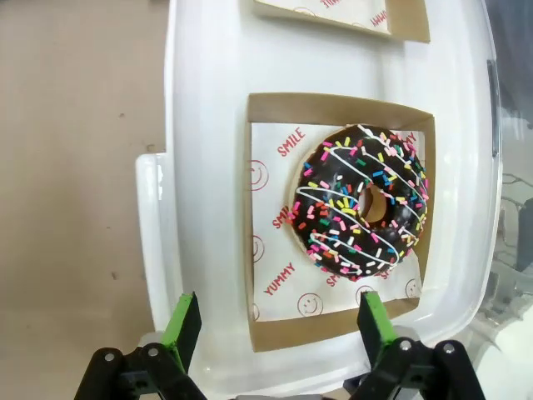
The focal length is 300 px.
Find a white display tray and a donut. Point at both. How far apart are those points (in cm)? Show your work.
White display tray: at (228, 53), depth ≈ 15.6 cm
Donut: at (365, 158), depth ≈ 15.4 cm
Gap in the image plane ≈ 9.7 cm
Depth gap = 15.6 − 15.4 = 0.2 cm
Straight-line distance = √(gap in the image plane² + depth gap²) = √(9.7² + 0.2²) = 9.7 cm
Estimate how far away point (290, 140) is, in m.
0.172
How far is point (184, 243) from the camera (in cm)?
16.0
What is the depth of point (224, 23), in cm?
15.2
